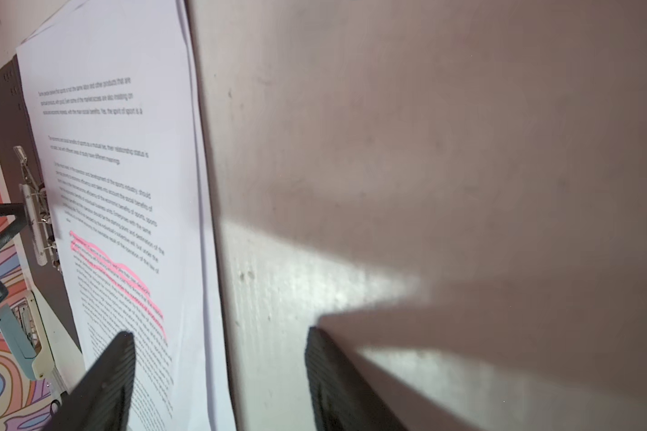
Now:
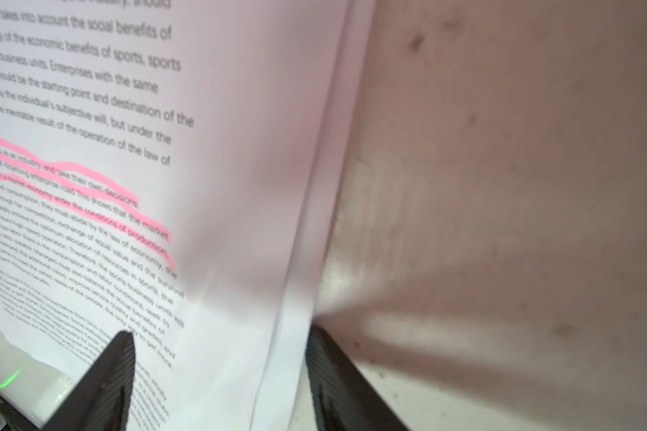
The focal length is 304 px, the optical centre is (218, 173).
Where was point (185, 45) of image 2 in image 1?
[157, 217]
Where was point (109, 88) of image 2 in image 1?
[134, 228]
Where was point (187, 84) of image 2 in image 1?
[160, 235]
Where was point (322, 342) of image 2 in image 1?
on the gripper
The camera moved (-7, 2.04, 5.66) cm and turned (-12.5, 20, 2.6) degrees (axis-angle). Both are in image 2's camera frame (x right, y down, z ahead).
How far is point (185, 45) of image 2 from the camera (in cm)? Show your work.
Match in image 1: (157, 217)
Lens distortion: small, but non-square pixels can throw off triangulation
Depth ≈ 7.2 cm
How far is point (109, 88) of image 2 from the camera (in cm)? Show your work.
Match in image 1: (134, 228)
Lens distortion: small
Without the rotation = (134, 228) rotated by (12.5, -20, -2.6) degrees = (6, 171)
Shift in x = 6 - 109 = -103 px
Pixels from centre = 6 - 218 = -212 px
Depth = (focal length * move right - pixels from centre * move ahead) / shift = (304 * (-7) - (-212) * 5.66) / (-103) = (-2128 - (-1199.92)) / (-103) = -928.08 / (-103) = 9.0 cm
